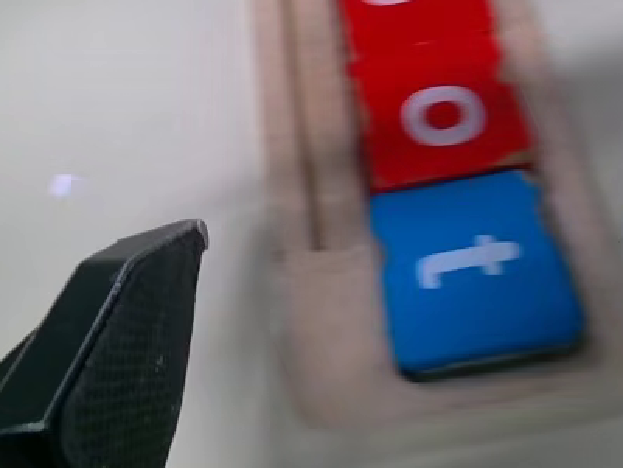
Prompt: Relative to the camera, is the spot at (300, 47) nearer than the spot at (479, 353)?
Response: no

Prompt: How far away does the spot at (410, 358) sit from the point where this was shot? Measure in cm.
Response: approximately 10.1 centimetres

Prompt: Can you tell if the spot at (227, 139) is more than 7 centimetres away from the camera?
Response: yes

Prompt: Please report the distance between the lens and the spot at (316, 188). Measure in cm.
Response: approximately 12.0 centimetres

Prompt: Can you tell how far the spot at (485, 20) is from the camera? Measure in cm.
Response: approximately 12.2 centimetres

Prompt: is the camera less than 30 centimetres away from the spot at (222, 128)
Response: yes

Prompt: What distance is there between the spot at (222, 128) and the spot at (316, 188)? Measure in cm.
Response: approximately 2.6 centimetres

